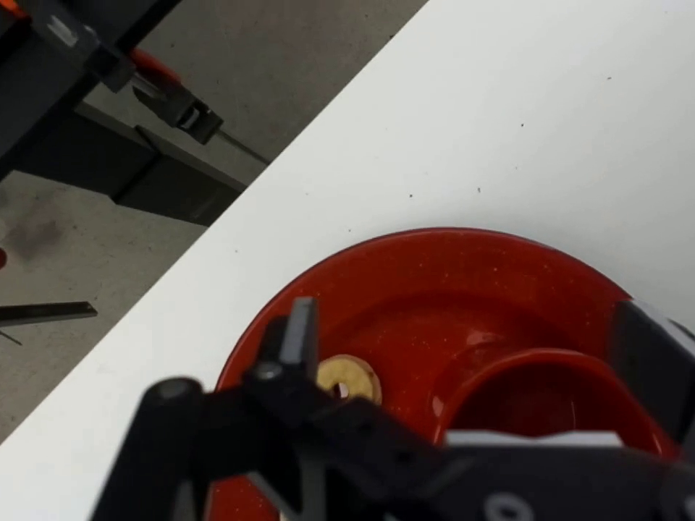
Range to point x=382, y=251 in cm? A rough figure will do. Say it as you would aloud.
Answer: twenty-seven centimetres
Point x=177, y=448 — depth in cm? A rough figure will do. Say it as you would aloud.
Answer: nine centimetres
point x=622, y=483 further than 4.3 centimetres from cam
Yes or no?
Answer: yes
